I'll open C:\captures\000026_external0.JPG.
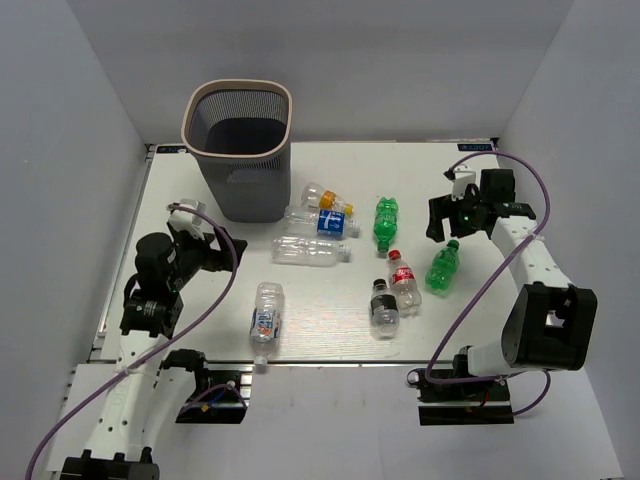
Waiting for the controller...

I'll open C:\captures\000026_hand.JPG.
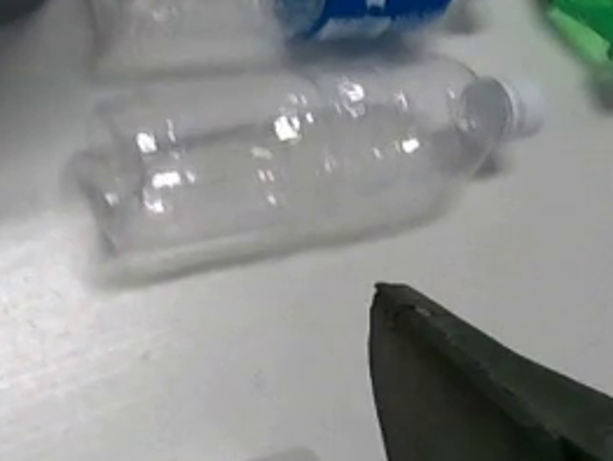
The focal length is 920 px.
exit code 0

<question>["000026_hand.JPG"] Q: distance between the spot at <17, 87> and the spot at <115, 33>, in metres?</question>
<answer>0.055 m.</answer>
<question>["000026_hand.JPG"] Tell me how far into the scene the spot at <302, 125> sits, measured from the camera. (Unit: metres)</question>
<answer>0.438 m.</answer>
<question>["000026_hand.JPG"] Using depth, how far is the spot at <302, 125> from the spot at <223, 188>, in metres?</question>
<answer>0.055 m.</answer>
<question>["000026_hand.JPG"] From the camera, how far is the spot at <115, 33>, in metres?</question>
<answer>0.416 m.</answer>
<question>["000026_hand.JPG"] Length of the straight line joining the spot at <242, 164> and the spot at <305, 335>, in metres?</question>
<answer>0.081 m.</answer>
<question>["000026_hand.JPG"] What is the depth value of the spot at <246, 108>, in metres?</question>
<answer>0.429 m.</answer>
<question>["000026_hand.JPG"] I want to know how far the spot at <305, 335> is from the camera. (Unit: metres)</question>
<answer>0.400 m.</answer>
